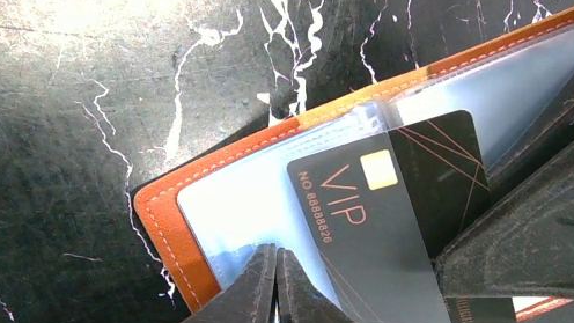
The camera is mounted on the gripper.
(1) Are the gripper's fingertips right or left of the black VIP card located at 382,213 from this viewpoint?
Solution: left
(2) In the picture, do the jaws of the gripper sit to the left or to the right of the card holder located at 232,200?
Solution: right
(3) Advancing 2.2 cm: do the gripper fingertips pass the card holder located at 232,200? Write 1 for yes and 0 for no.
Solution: 1
